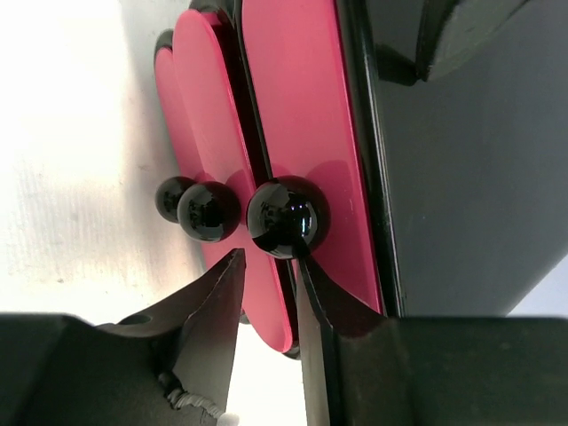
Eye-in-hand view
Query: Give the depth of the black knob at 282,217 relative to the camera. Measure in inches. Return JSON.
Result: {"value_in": 4.8}
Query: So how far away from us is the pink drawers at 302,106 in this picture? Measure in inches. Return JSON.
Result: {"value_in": 4.8}
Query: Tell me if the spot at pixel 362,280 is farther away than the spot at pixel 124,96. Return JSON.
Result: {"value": false}
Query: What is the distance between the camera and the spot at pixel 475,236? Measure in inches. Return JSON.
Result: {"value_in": 5.7}
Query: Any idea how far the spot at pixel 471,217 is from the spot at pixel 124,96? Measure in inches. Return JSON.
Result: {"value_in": 8.5}
